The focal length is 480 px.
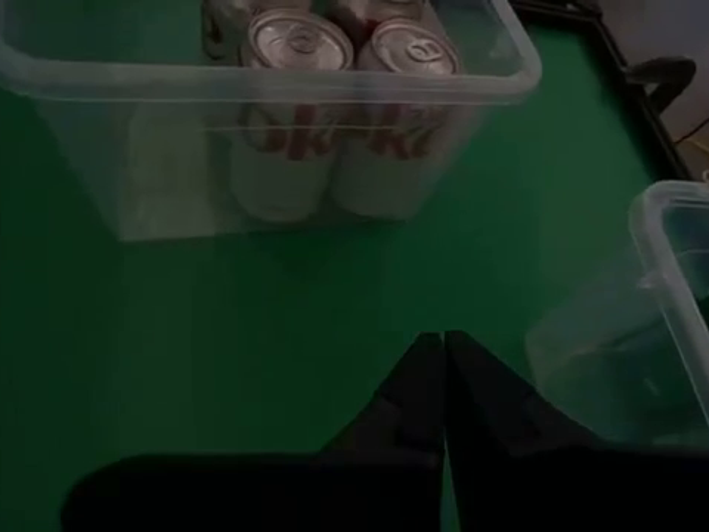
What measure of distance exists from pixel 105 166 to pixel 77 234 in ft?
0.26

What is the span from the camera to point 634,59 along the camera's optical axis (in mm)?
2032

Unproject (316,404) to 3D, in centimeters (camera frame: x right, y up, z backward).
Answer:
(-2.2, -8.2, -28.7)

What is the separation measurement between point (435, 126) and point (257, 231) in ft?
0.46

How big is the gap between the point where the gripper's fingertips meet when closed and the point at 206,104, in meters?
0.17

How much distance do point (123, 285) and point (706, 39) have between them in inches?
132.29

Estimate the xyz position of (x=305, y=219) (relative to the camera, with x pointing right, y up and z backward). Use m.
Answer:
(-0.033, 0.032, -0.333)

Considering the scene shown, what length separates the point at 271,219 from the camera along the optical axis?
0.32m

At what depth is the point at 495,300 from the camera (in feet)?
1.16

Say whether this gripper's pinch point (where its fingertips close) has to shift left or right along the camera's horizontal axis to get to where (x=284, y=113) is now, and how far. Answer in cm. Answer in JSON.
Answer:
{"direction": "left", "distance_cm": 5.1}

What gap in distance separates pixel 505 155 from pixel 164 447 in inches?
13.91

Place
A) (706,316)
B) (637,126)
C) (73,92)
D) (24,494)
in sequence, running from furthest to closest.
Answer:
(637,126)
(706,316)
(24,494)
(73,92)

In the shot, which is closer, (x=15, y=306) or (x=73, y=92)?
(x=73, y=92)

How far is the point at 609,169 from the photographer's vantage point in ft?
1.50

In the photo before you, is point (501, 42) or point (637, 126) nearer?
point (501, 42)

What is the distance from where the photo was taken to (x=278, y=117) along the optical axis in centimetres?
24.0

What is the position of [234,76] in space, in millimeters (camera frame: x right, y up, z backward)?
(-51, 81, -208)

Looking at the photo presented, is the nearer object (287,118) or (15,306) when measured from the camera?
(287,118)

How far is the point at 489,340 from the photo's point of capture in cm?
33.4

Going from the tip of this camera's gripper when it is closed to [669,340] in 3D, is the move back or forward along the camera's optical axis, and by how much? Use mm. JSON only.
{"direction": "forward", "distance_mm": 114}

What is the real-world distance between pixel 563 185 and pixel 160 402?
1.214 feet

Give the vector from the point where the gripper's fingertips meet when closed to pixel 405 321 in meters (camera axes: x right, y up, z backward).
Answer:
(0.018, -0.019, -0.219)

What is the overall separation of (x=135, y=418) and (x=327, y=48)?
221 mm

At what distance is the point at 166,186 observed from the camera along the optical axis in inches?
10.73

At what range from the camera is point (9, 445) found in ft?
0.80

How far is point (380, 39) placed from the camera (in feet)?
0.85

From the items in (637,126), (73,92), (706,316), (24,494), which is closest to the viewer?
(73,92)
